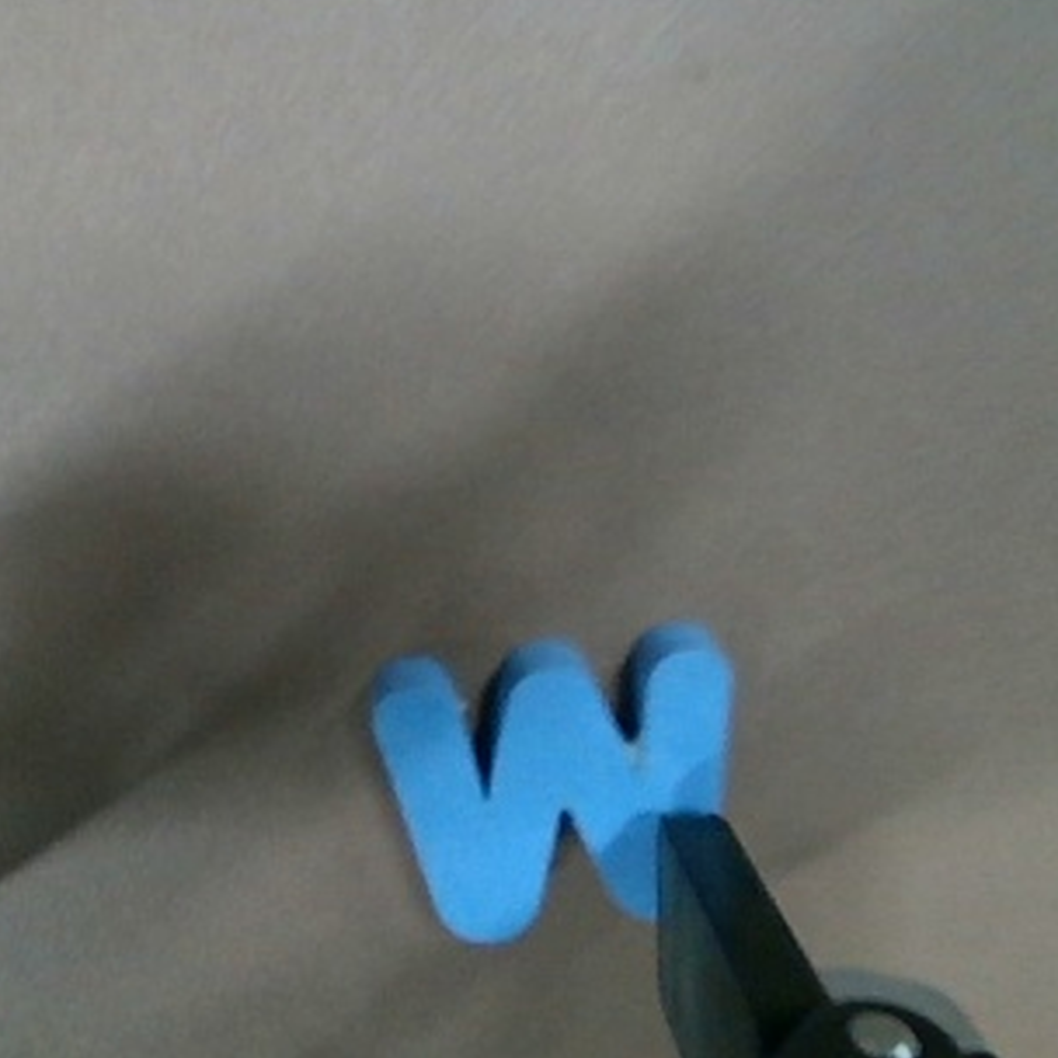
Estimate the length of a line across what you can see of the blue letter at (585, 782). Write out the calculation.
Actual span ≈ 3.7 cm
Edges: (401, 807), (722, 765)
Span in the image = √((722 − 401)² + (807 − 765)²) = 324 px
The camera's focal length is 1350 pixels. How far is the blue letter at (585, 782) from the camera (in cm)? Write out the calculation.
Distance from the camera = focal length × actual span ÷ span in the image = 1350 × 3.7 ÷ 324 = 15.4 cm
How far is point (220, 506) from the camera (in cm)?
15.1
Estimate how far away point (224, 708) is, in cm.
15.5
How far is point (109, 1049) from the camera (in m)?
0.163
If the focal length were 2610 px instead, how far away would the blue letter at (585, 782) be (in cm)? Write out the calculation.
Distance from the camera = focal length × actual span ÷ span in the image = 2610 × 3.7 ÷ 324 = 29.8 cm
